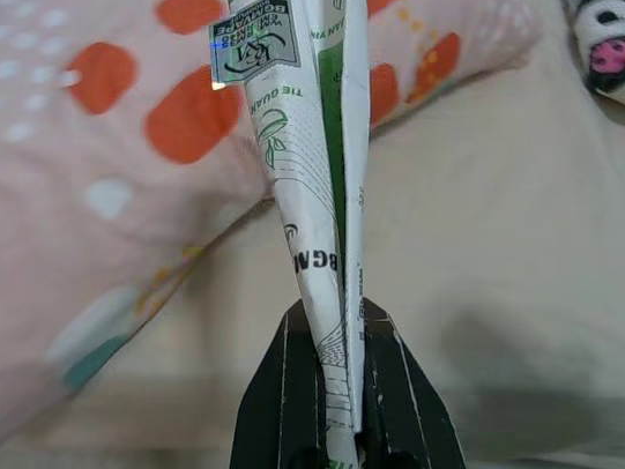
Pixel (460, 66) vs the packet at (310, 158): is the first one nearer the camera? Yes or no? no
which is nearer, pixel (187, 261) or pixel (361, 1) pixel (361, 1)
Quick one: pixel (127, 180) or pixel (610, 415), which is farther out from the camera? pixel (610, 415)
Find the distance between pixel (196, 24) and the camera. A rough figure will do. 316 millimeters
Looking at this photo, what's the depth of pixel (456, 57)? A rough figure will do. 431 millimeters
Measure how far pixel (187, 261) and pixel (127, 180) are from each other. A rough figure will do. 81 millimeters
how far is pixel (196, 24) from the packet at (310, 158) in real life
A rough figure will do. 270 millimeters
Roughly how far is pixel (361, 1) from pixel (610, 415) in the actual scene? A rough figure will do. 386 millimeters
